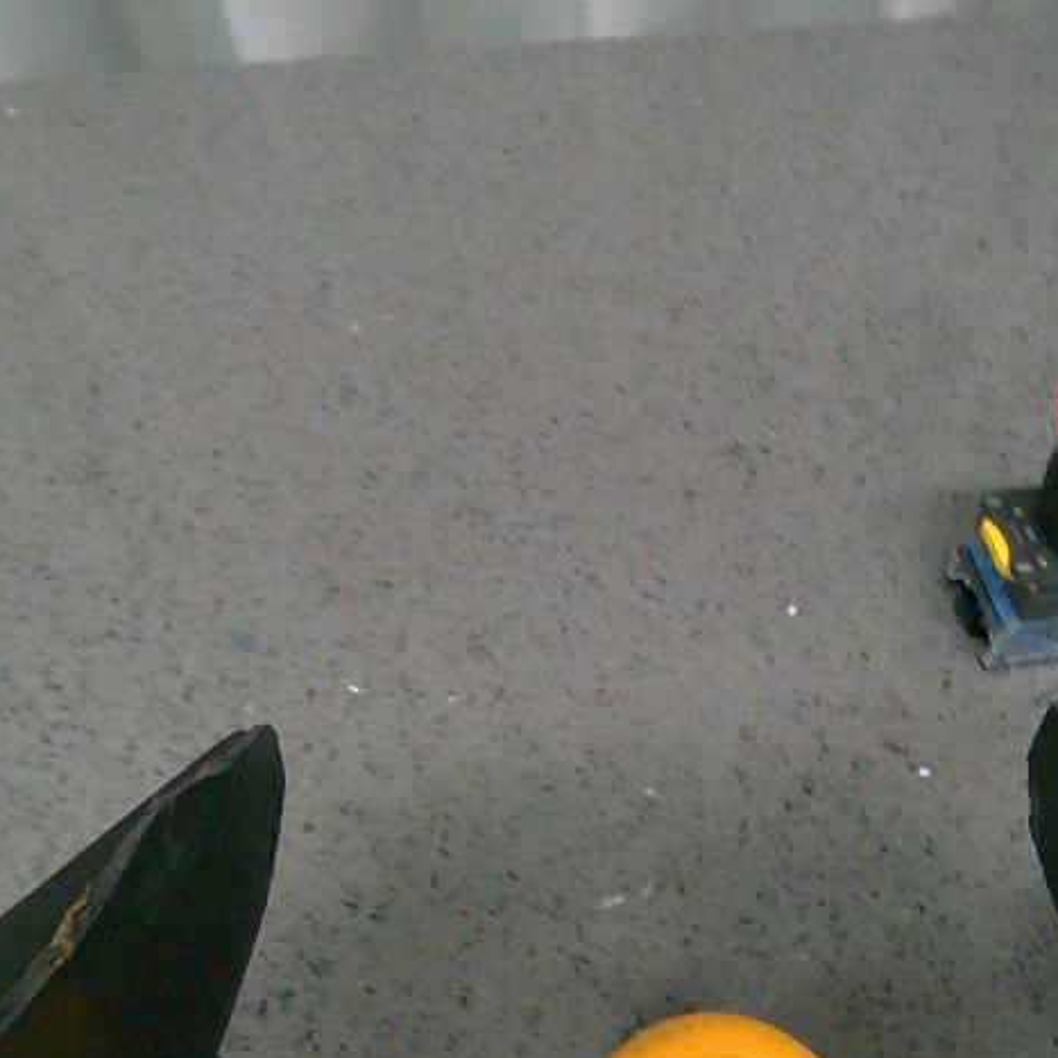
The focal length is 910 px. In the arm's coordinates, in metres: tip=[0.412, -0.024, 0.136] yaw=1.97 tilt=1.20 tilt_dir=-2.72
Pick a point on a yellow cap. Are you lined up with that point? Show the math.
Yellow cap: at (717, 1056)
Where the gripper would land, going straight down: (620, 975)
Offset right in the image ≈ 0.009 m
Offset up in the image ≈ -0.027 m
Image right, in the arm's axes = (cos(yaw), sin(yaw)) = (cos(1.97), sin(1.97)) = (-0.389, 0.921)
Image up, in the arm's axes = (-sin(yaw), cos(yaw)) = (-0.921, -0.389)
Move = offset right × image right + offset up × image up = 0.009 × (-0.389, 0.921) + (-0.027) × (-0.921, -0.389) = (0.021, 0.019) m
New position = tip + move = (0.412, -0.024) + (0.021, 0.019) = (0.433, -0.005) m
Length of the move = √(0.021² + 0.019²) = 0.028 m
Lined up (within 0.02 m)? 0.028 ≥ 0.02, so no
